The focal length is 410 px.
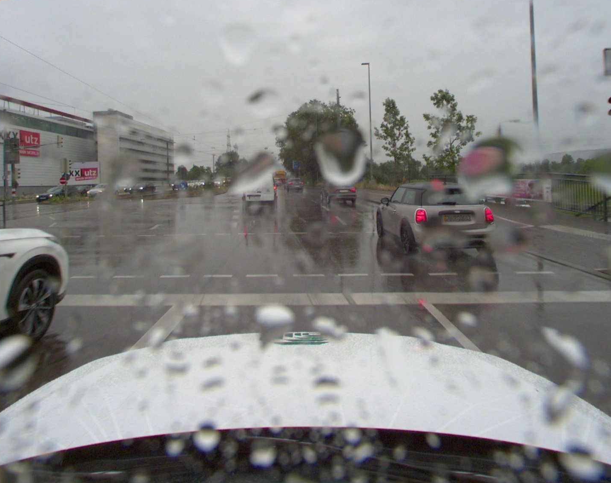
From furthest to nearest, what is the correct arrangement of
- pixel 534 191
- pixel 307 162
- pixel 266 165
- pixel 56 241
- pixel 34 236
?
pixel 307 162, pixel 266 165, pixel 534 191, pixel 56 241, pixel 34 236

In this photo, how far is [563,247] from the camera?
8690 mm

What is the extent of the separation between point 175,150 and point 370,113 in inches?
740

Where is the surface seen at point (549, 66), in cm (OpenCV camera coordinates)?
(565, -401, 932)

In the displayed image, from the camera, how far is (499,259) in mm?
7732

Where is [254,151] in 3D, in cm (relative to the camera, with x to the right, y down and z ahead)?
(-243, -421, 1921)

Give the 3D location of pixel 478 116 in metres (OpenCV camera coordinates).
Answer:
(10.65, -7.57, 25.03)

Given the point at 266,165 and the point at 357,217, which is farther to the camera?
the point at 357,217

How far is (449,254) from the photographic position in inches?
298

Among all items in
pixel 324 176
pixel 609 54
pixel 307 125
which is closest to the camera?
pixel 609 54

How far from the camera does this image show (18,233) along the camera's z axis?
12.5ft

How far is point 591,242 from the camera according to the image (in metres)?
9.19

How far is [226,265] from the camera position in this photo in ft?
25.0

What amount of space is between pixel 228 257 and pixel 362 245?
120 inches

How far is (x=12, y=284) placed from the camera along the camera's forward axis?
356cm

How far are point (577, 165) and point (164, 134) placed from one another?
3010cm

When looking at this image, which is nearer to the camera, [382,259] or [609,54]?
[382,259]

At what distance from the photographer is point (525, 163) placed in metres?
7.35

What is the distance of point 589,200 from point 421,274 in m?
8.43

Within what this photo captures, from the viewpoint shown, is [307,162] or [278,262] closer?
[278,262]

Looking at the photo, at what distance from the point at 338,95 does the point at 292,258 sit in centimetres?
4716

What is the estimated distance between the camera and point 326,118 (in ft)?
220

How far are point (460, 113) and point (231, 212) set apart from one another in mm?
15129
